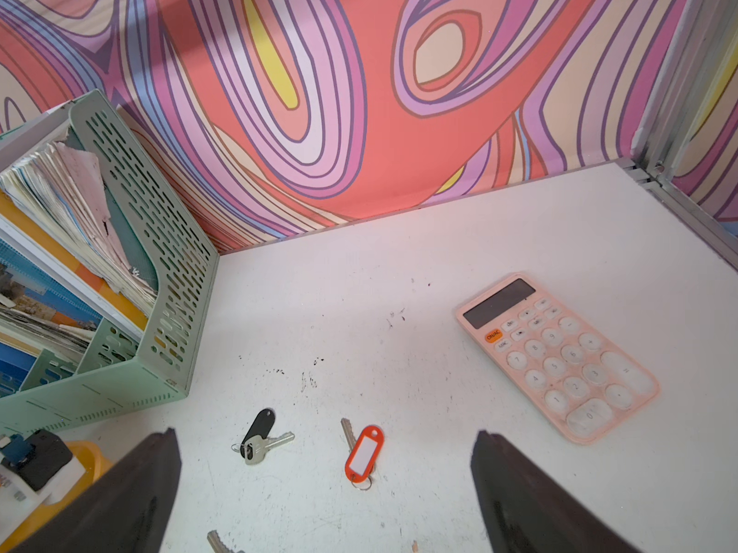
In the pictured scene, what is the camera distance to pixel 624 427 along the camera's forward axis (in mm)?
271

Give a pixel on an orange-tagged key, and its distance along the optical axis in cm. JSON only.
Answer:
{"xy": [362, 455], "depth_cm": 28.8}

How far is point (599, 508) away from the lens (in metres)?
0.24

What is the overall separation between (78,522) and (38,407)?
1.523 feet

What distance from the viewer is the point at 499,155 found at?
0.49m

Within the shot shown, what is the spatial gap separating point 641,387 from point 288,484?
1.013 ft

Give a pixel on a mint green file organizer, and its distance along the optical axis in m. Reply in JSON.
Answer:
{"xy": [161, 268], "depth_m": 0.381}

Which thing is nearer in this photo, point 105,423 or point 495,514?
point 495,514

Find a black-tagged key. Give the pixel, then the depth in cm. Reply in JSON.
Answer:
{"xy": [261, 429], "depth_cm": 32.0}

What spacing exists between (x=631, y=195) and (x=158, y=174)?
632 mm

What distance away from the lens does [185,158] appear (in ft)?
1.51

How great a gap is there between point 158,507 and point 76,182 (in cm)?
35.1

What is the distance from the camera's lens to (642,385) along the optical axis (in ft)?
0.92

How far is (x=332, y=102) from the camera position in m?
0.42

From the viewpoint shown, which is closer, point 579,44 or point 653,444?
point 653,444

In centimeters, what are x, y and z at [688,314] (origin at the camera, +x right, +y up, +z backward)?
(28.3, -3.2, -31.8)

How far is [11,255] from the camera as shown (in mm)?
302

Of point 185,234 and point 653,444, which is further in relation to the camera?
point 185,234

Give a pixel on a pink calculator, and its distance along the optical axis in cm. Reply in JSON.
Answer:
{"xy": [556, 357], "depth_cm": 30.5}

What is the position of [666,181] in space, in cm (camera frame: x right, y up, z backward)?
(38.9, 11.8, -46.6)

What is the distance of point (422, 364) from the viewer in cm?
33.6
